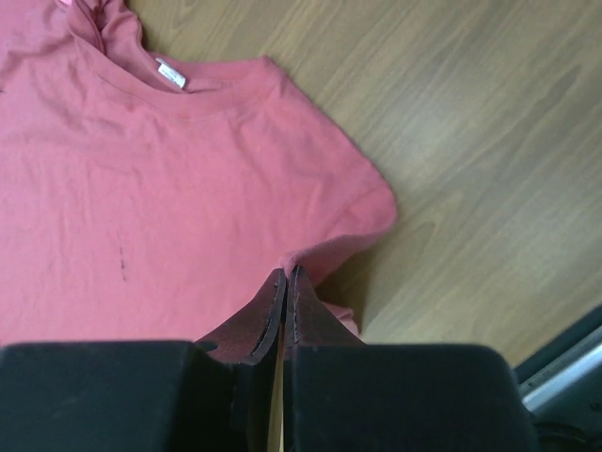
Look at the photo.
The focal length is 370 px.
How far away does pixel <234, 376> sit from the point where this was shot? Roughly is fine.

0.04 m from the camera.

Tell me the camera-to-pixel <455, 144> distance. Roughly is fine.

I'd say 0.27 m.

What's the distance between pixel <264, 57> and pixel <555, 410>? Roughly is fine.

Approximately 0.35 m.

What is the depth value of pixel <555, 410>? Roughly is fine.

0.26 m from the camera.

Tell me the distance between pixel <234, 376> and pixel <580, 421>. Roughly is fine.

approx 0.32 m

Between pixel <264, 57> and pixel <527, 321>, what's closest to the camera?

Pixel <527, 321> is closest.

